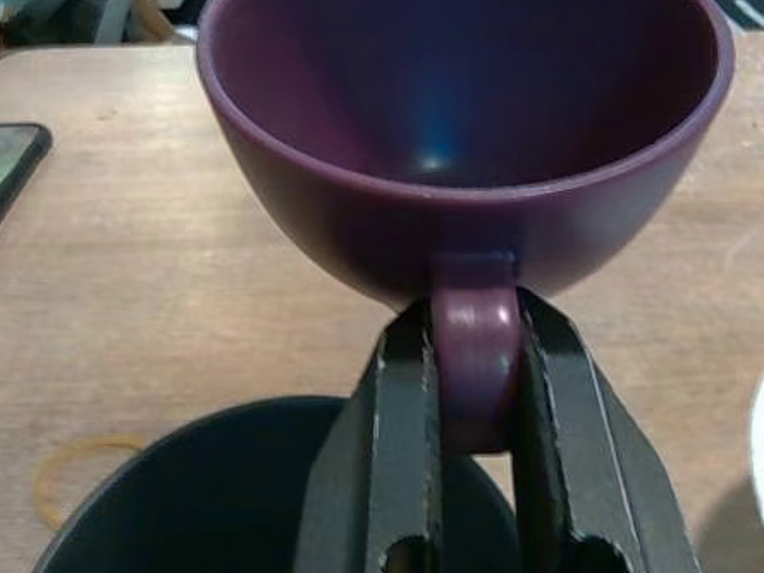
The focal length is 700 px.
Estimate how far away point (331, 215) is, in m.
0.098
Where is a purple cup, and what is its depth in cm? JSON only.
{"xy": [462, 102], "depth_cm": 16.9}
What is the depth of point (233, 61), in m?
0.127
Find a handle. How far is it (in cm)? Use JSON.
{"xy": [477, 314], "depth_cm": 9.0}
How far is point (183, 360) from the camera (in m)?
0.252
